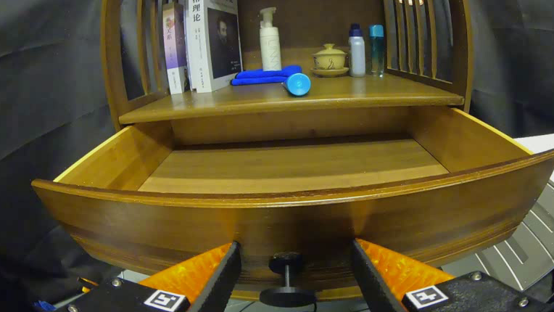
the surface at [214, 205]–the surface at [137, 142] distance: 0.286 m.
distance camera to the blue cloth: 0.459 m.
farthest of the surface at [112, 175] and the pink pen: Not in frame.
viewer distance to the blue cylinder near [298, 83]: 0.295 m.
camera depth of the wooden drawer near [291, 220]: 0.129 m.
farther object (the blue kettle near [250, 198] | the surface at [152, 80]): Blue kettle not found.
